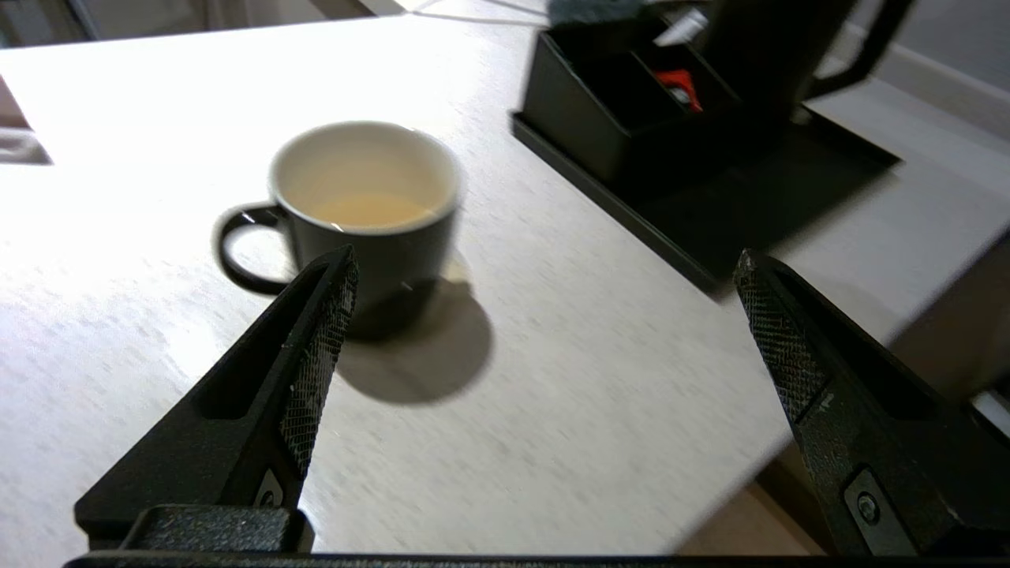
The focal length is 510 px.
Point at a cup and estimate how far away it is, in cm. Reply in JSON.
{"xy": [366, 176], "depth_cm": 28.2}
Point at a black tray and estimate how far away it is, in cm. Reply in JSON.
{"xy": [723, 211], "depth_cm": 43.2}
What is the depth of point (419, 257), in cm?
24.6
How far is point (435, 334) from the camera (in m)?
0.305
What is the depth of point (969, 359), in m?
0.742
